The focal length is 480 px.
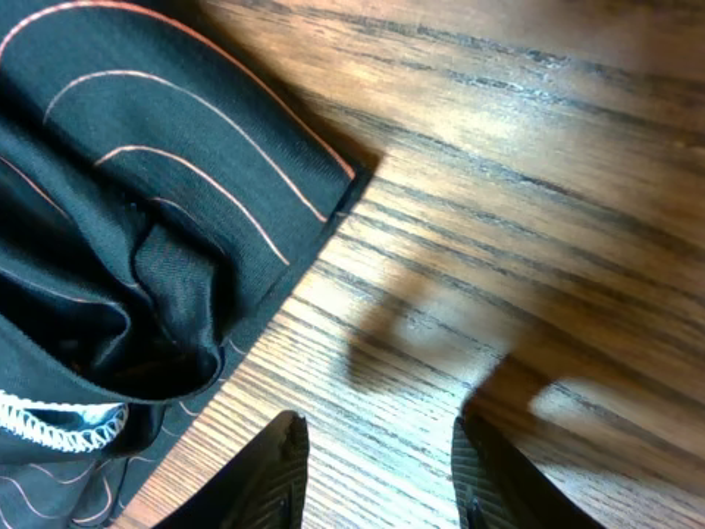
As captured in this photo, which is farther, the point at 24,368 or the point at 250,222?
the point at 24,368

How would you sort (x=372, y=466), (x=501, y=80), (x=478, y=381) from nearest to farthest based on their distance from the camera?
(x=501, y=80) → (x=478, y=381) → (x=372, y=466)

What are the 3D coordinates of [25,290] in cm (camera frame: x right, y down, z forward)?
(-7.3, 0.6, 11.0)

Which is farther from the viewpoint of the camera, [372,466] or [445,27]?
[372,466]

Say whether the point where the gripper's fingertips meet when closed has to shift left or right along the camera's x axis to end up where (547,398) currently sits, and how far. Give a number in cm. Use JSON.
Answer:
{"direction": "right", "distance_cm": 3.0}

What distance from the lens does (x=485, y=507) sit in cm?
7.1

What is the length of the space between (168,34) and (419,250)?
2.22 inches

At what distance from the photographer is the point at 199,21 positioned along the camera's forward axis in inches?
3.45

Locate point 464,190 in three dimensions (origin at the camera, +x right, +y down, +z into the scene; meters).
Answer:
(0.018, -0.012, 0.077)

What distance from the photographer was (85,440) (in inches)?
4.71

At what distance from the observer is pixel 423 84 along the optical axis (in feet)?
0.241

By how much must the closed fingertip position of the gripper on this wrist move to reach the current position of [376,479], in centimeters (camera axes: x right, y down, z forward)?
(0.1, 1.6, 1.8)

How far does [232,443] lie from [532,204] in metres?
0.104

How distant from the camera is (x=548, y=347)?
0.080 m

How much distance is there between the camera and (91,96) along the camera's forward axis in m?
0.090

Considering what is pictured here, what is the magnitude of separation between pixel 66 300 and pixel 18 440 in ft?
0.147

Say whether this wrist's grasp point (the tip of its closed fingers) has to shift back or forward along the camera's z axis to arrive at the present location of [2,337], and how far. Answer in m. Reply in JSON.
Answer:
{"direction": "forward", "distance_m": 0.017}

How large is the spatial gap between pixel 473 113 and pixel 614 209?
0.083ft

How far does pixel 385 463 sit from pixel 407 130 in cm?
7.5

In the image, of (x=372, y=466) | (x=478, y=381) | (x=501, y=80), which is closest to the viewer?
(x=501, y=80)

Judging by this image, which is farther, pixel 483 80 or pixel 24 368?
pixel 24 368

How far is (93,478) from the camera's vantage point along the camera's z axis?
152 mm

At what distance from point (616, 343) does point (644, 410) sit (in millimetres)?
13

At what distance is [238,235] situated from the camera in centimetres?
9.3

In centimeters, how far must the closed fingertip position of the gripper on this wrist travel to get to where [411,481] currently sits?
2.1

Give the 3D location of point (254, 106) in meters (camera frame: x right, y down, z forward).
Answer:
(-0.016, -0.027, 0.082)

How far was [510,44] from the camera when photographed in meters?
0.066
